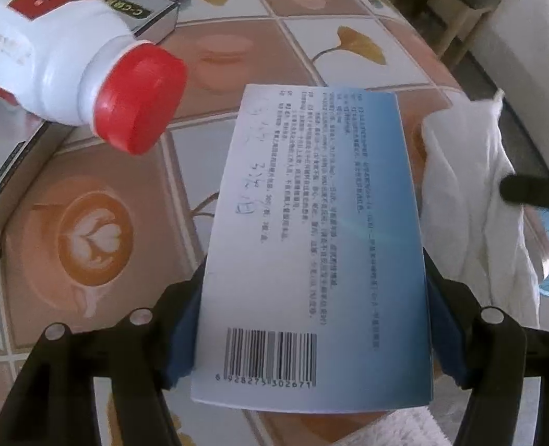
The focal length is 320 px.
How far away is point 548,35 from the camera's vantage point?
27.91 inches

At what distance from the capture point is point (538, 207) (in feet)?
0.45

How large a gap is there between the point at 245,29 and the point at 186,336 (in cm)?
20.7

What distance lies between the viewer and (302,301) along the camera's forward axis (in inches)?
3.66

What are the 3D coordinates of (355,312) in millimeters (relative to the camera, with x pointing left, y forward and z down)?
(-23, 91, 27)

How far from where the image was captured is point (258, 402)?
82 millimetres

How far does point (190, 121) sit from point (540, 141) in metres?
1.32

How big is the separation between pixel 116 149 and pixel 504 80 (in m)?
1.43

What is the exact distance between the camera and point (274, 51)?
0.642 ft

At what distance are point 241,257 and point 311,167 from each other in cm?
4.0

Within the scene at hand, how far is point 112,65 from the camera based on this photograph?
87mm

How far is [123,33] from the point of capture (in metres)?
0.09

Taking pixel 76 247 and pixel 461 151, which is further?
pixel 461 151

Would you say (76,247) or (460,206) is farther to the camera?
(460,206)

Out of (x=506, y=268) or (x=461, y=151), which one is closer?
(x=506, y=268)

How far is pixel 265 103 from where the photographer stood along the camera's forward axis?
130mm

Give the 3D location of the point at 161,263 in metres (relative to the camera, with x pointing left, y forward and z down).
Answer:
(0.048, 0.129, 0.018)

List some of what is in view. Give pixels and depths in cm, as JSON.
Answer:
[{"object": "blue-and-white box", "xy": [317, 254], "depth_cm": 9.9}, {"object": "counter", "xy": [296, 51], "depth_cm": 20.0}]
